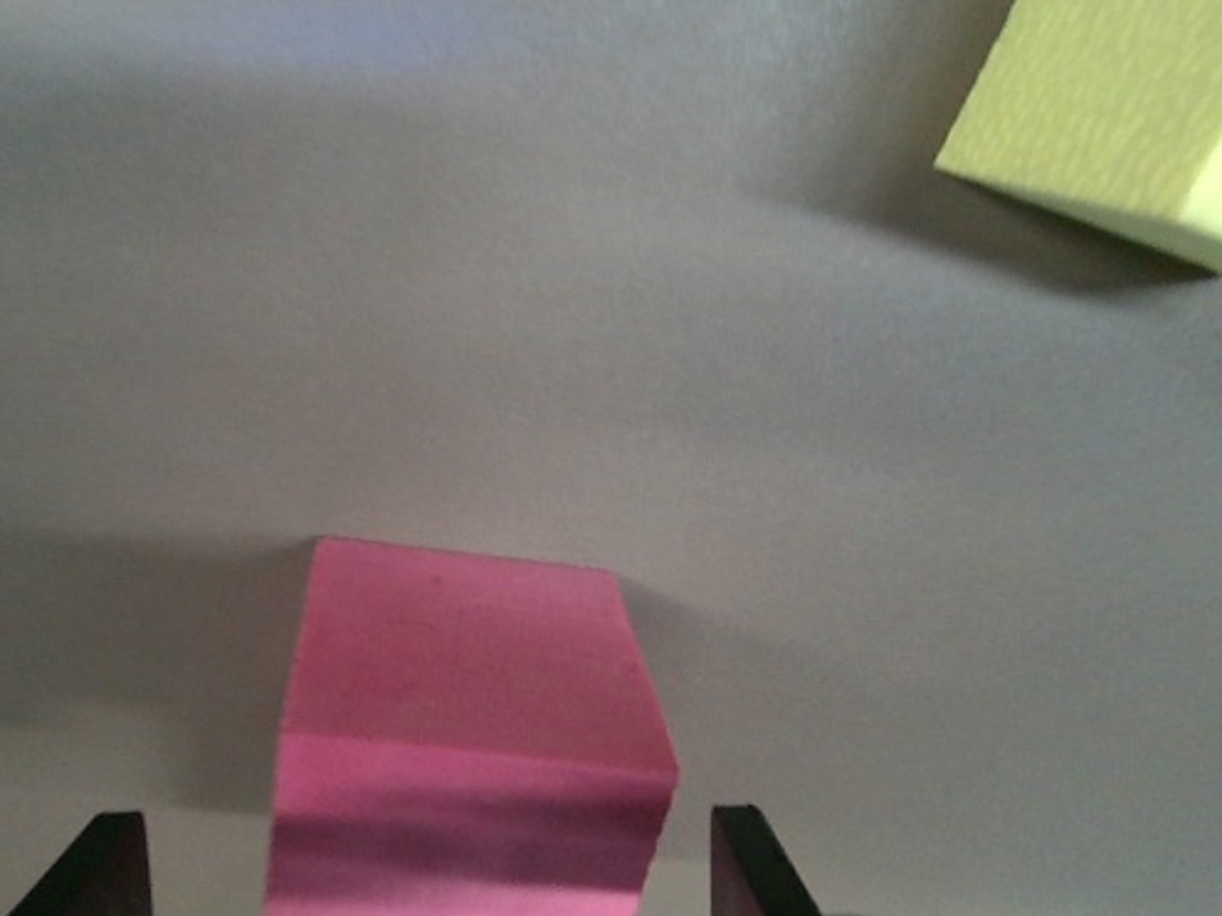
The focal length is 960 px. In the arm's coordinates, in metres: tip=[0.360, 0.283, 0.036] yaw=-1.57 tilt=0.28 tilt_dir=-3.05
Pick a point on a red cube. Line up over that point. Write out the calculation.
Red cube: at (453, 778)
Spot straight below the gripper: (431, 820)
Offset right in the picture ≈ 0.004 m
Offset up in the picture ≈ 0.024 m
Picture right, in the arm's axes = (cos(yaw), sin(yaw)) = (cos(-1.57), sin(-1.57)) = (0.001, -1.000)
Picture up, in the arm's axes = (-sin(yaw), cos(yaw)) = (1.000, 0.001)
Move = offset right × picture right + offset up × picture up = 0.004 × (0.001, -1.000) + 0.024 × (1.000, 0.001) = (0.024, -0.004) m
New position = tip + move = (0.360, 0.283) + (0.024, -0.004) = (0.384, 0.279) m
Length of the move = √(0.024² + (-0.004)²) = 0.024 m
Lined up to begin with (within 0.02 m)? 0.024 ≥ 0.02, so no
